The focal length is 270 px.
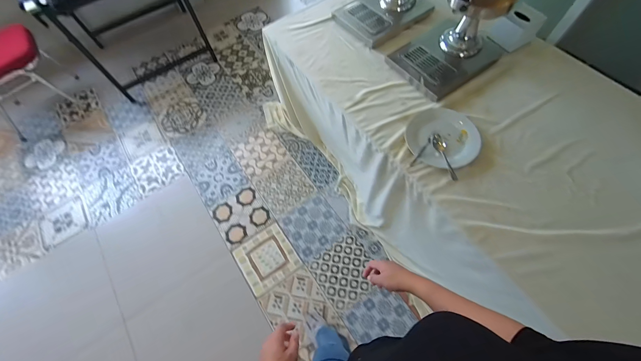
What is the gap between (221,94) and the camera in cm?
203.5

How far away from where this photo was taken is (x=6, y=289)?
1521 mm

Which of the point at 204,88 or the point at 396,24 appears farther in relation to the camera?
the point at 204,88

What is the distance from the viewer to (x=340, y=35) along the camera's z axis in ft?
3.710

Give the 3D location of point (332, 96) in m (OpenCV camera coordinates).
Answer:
(0.042, -0.306, 0.993)

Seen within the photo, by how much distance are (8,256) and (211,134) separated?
1.351 metres

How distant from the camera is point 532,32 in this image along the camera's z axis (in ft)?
3.206

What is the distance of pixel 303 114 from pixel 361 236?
29.83 inches

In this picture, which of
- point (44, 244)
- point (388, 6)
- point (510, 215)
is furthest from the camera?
point (44, 244)

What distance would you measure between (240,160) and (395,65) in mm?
1133

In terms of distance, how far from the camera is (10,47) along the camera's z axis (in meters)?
1.704

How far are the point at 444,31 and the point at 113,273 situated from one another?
1.981 meters

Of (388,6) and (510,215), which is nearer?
(510,215)

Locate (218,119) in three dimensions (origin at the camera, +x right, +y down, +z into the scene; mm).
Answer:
(-726, -431, 1918)

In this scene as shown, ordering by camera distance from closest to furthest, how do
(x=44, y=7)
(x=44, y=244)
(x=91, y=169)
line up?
1. (x=44, y=7)
2. (x=44, y=244)
3. (x=91, y=169)

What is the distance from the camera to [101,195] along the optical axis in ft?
5.651

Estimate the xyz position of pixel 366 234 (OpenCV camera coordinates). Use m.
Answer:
(0.252, 0.294, 1.482)

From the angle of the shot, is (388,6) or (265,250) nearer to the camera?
(388,6)

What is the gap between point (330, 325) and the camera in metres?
1.309

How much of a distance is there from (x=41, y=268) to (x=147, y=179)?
723mm

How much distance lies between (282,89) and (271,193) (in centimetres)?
60.4

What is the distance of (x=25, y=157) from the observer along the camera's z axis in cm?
188.1

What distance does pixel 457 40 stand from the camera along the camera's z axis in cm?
98.5
